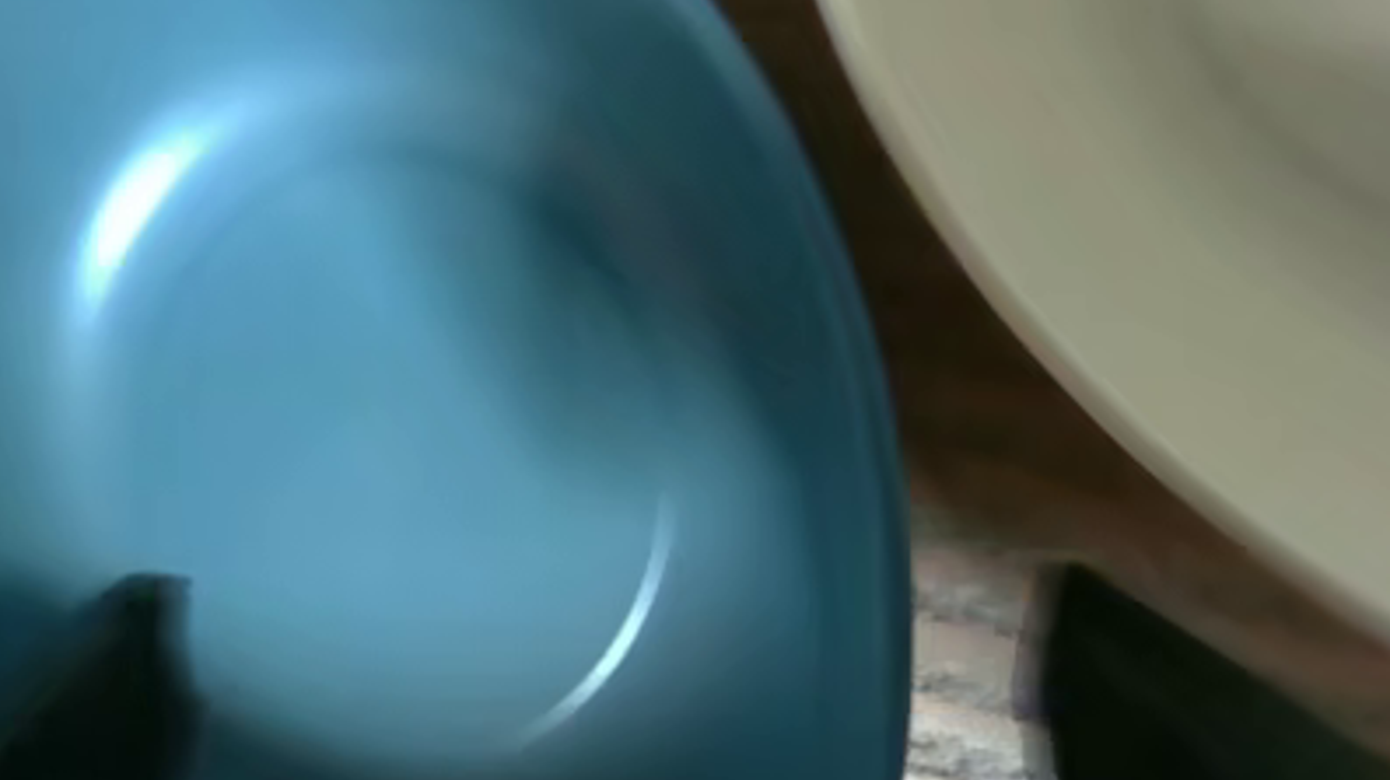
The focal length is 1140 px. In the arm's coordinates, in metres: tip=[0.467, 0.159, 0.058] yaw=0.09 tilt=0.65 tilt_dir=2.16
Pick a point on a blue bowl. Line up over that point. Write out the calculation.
Blue bowl: pixel (155, 295)
Going straight down, the gripper lands at: (725, 528)
Error right in the picture: about -0.102 m
Error up in the picture: about 0.031 m
Picture right, in the arm's axes = (cos(yaw), sin(yaw)) = (cos(0.09), sin(0.09)) = (0.996, 0.090)
Picture up, in the arm's axes = (-sin(yaw), cos(yaw)) = (-0.090, 0.996)
Move = error right * picture right + error up * picture up = -0.102 * (0.996, 0.090) + 0.031 * (-0.090, 0.996) = (-0.104, 0.022) m
Goal = tip + move = (0.467, 0.159) + (-0.104, 0.022) = (0.363, 0.181) m
Length of the move = sqrt((-0.104)^2 + 0.022^2) = 0.106 m
Already lined up (within 0.02 m)? 0.106 >= 0.02, so no
